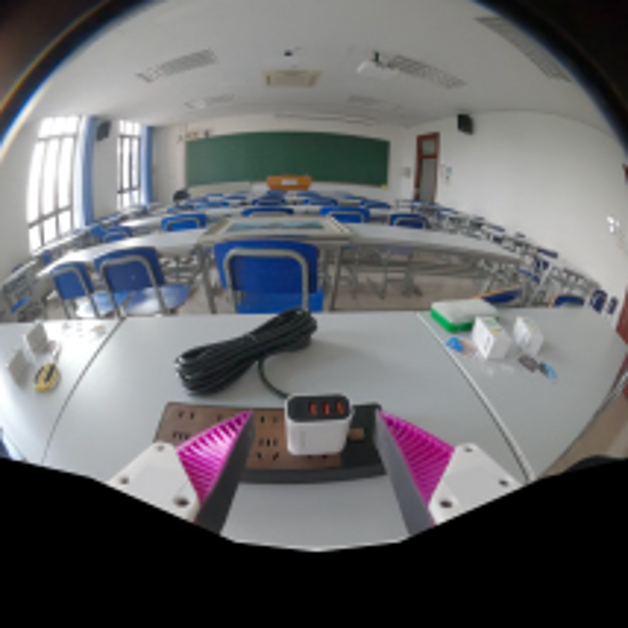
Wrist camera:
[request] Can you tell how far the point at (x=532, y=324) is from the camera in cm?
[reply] 38 cm from the camera.
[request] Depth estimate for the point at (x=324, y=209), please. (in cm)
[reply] That's 185 cm.
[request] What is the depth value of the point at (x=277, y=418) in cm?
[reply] Depth: 23 cm.
